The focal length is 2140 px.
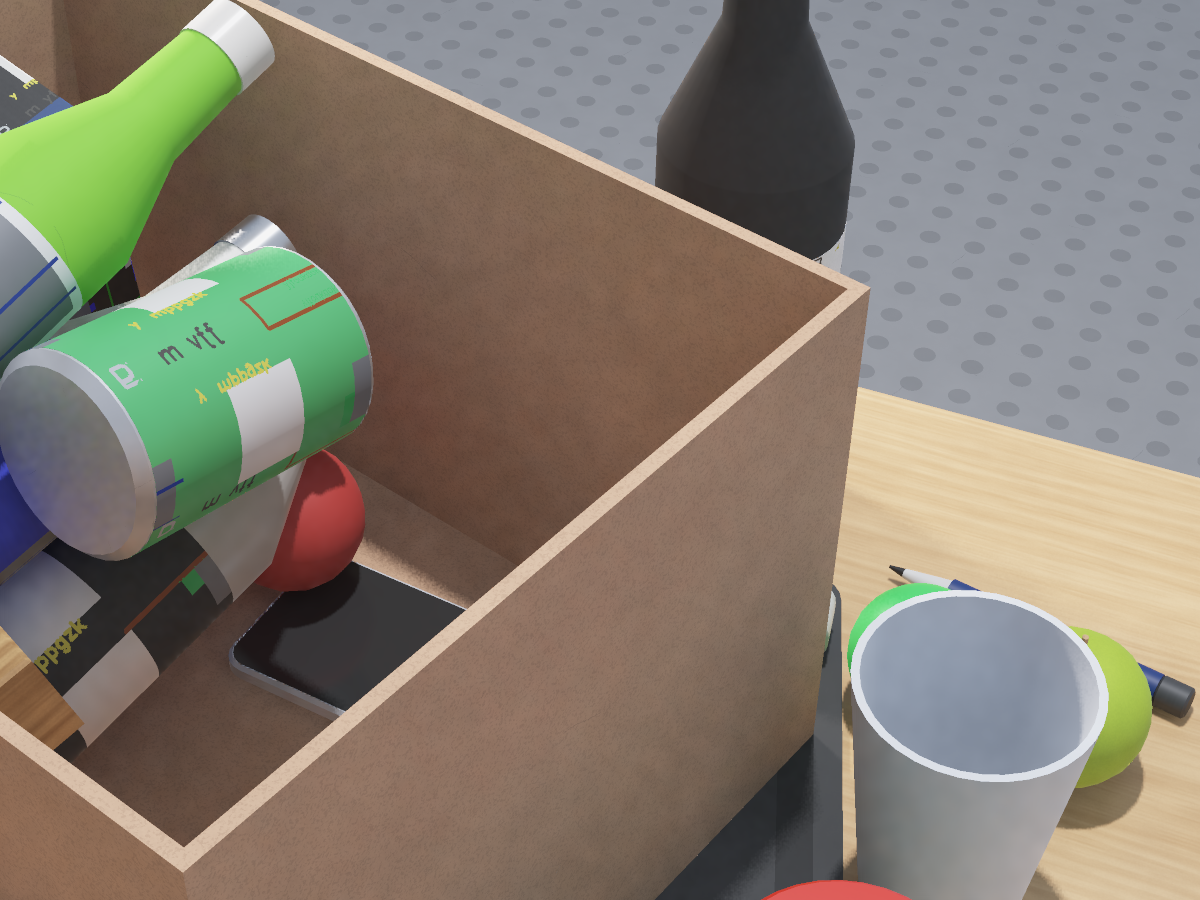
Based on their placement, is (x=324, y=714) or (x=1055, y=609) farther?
(x=1055, y=609)

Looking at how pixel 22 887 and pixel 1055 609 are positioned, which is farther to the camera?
pixel 1055 609

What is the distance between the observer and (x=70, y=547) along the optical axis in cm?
76.3

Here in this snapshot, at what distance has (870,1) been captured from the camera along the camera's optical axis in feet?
8.51

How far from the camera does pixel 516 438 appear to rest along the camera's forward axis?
2.790 feet

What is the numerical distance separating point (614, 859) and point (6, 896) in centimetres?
21.2

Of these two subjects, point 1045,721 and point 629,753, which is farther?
point 1045,721

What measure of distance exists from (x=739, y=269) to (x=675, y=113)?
11.2 cm

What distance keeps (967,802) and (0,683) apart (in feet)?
1.03

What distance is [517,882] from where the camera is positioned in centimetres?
67.2

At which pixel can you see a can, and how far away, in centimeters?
[183,400], 67.6 centimeters

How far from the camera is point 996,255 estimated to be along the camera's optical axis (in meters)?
2.21

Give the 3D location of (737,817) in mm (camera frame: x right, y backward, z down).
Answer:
(52, -805, 139)

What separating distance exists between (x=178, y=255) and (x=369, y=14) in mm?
1670

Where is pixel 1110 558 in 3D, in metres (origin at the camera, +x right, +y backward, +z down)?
(0.219, -0.916, 0.047)

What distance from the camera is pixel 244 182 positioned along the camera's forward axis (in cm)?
87.9

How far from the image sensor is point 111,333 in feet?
2.24

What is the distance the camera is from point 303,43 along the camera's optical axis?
0.80 meters
